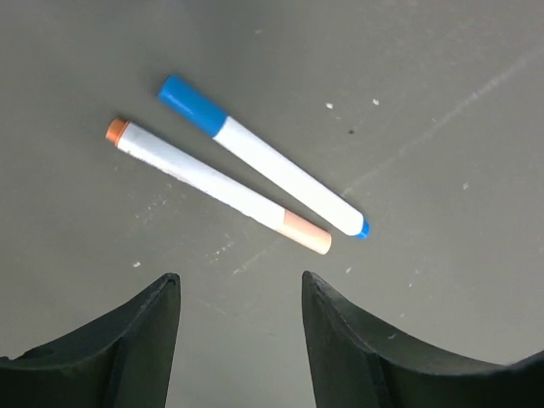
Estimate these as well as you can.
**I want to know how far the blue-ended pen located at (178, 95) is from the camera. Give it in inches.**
6.5 in

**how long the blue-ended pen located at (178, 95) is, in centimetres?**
12.2 cm

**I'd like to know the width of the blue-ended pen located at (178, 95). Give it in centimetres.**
1.2 cm

